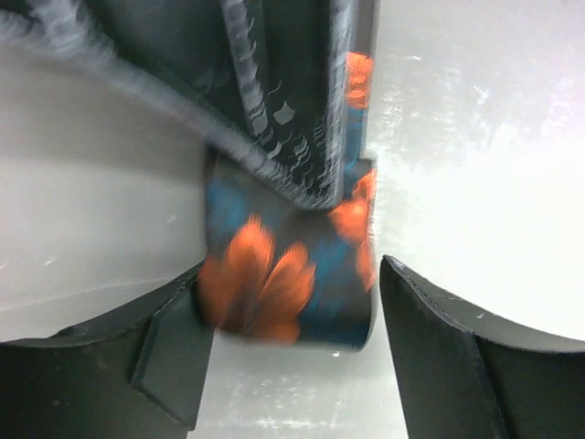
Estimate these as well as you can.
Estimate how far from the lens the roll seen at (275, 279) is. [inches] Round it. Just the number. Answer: 4
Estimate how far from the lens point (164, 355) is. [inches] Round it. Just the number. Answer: 4
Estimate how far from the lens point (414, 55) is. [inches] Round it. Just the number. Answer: 6
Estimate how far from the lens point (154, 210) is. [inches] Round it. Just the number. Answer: 6
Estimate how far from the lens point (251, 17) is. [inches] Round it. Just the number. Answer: 3
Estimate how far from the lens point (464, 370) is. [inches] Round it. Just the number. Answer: 3
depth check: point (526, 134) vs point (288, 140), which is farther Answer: point (526, 134)
